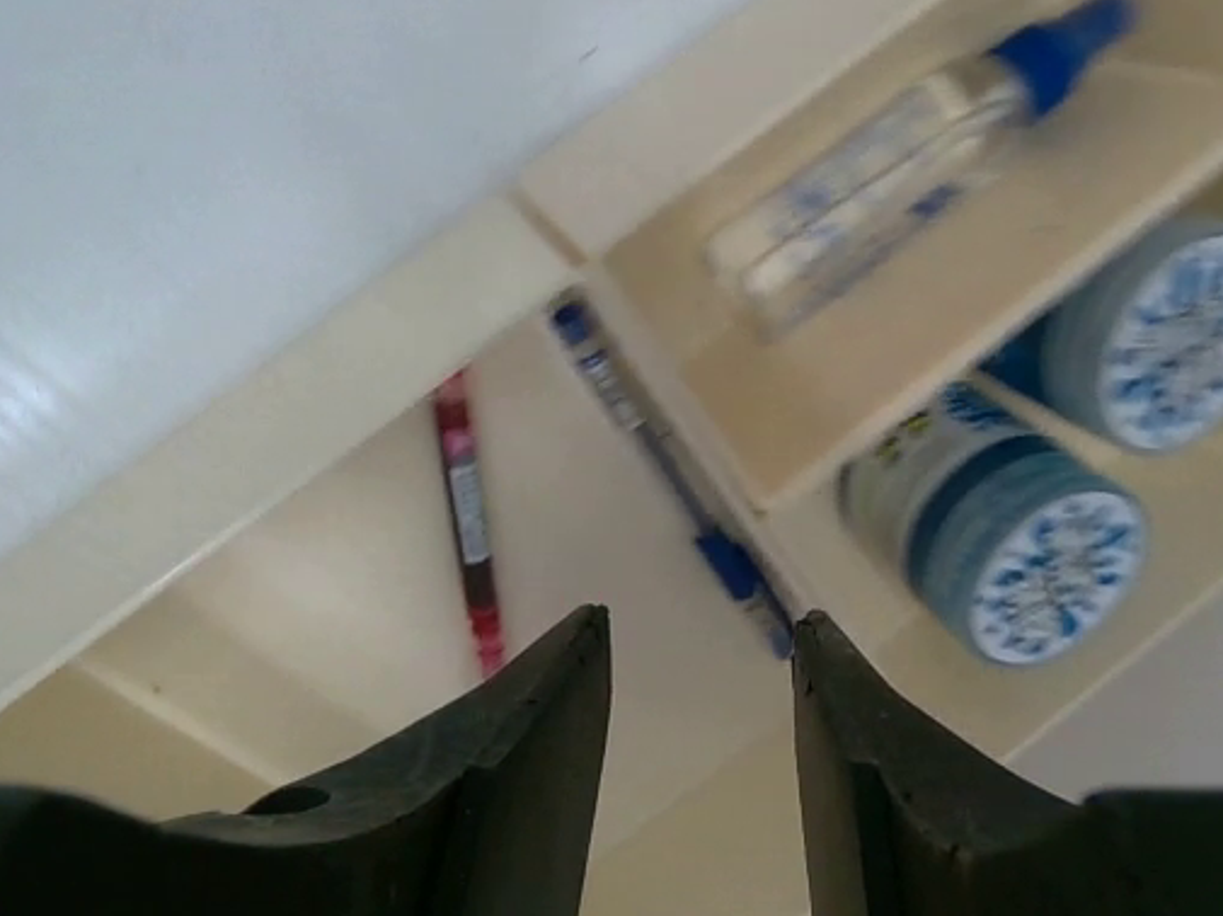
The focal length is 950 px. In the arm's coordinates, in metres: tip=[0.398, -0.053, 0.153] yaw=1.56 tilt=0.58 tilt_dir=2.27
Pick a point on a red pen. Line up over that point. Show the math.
Red pen: pixel (454, 415)
Going straight down, the gripper lands at: (502, 371)
Offset right in the image: about -0.015 m
Offset up in the image: about -0.007 m
Image right, in the arm's axes = (cos(yaw), sin(yaw)) = (cos(1.56), sin(1.56)) = (0.011, 1.000)
Image up, in the arm's axes = (-sin(yaw), cos(yaw)) = (-1.000, 0.011)
Move = offset right * image right + offset up * image up = -0.015 * (0.011, 1.000) + (-0.007) * (-1.000, 0.011) = (0.007, -0.015) m
New position = tip + move = (0.398, -0.053) + (0.007, -0.015) = (0.405, -0.068) m
Length of the move = sqrt(0.007^2 + (-0.015)^2) = 0.017 m
Lined up before moving (within 0.02 m)? 0.017 < 0.02, so yes
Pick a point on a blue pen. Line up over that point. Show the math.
Blue pen: pixel (732, 563)
Going straight down, the gripper lands at: (502, 371)
Offset right in the image: about 0.061 m
Offset up in the image: about -0.070 m
Image right, in the arm's axes = (cos(yaw), sin(yaw)) = (cos(1.56), sin(1.56)) = (0.011, 1.000)
Image up, in the arm's axes = (-sin(yaw), cos(yaw)) = (-1.000, 0.011)
Move = offset right * image right + offset up * image up = 0.061 * (0.011, 1.000) + (-0.070) * (-1.000, 0.011) = (0.071, 0.060) m
New position = tip + move = (0.398, -0.053) + (0.071, 0.060) = (0.469, 0.007) m
Length of the move = sqrt(0.071^2 + 0.060^2) = 0.093 m
Lined up before moving (within 0.02 m)? 0.093 >= 0.02, so no
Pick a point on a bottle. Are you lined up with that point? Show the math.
Bottle: pixel (943, 136)
Going straight down, the gripper lands at: (502, 371)
Offset right in the image: about 0.112 m
Offset up in the image: about 0.054 m
Image right, in the arm's axes = (cos(yaw), sin(yaw)) = (cos(1.56), sin(1.56)) = (0.011, 1.000)
Image up, in the arm's axes = (-sin(yaw), cos(yaw)) = (-1.000, 0.011)
Move = offset right * image right + offset up * image up = 0.112 * (0.011, 1.000) + 0.054 * (-1.000, 0.011) = (-0.053, 0.113) m
New position = tip + move = (0.398, -0.053) + (-0.053, 0.113) = (0.345, 0.060) m
Length of the move = sqrt((-0.053)^2 + 0.113^2) = 0.125 m
Lined up (within 0.02 m)? 0.125 >= 0.02, so no
